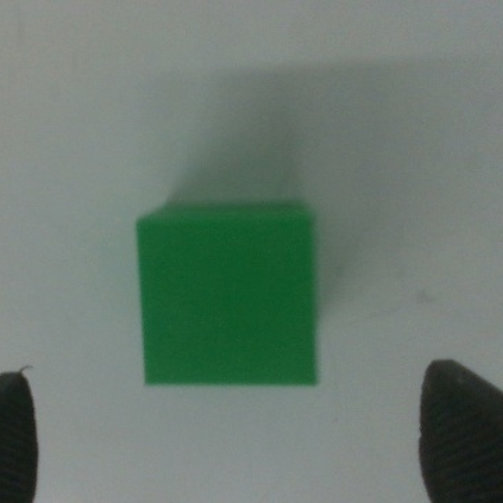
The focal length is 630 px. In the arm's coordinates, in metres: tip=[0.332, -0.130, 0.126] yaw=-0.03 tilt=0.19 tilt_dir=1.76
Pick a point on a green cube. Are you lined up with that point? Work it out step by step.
Green cube: at (227, 274)
Where the gripper would land: (230, 321)
Offset right in the picture ≈ -0.001 m
Offset up in the picture ≈ 0.013 m
Picture right, in the arm's axes = (cos(yaw), sin(yaw)) = (cos(-0.03), sin(-0.03)) = (1.000, -0.030)
Picture up, in the arm's axes = (-sin(yaw), cos(yaw)) = (0.030, 1.000)
Move = offset right × picture right + offset up × picture up = -0.001 × (1.000, -0.030) + 0.013 × (0.030, 1.000) = (-0.001, 0.013) m
Target = tip + move = (0.332, -0.130) + (-0.001, 0.013) = (0.331, -0.117) m
Length of the move = √((-0.001)² + 0.013²) = 0.013 m
Lined up (within 0.02 m)? 0.013 < 0.02, so yes
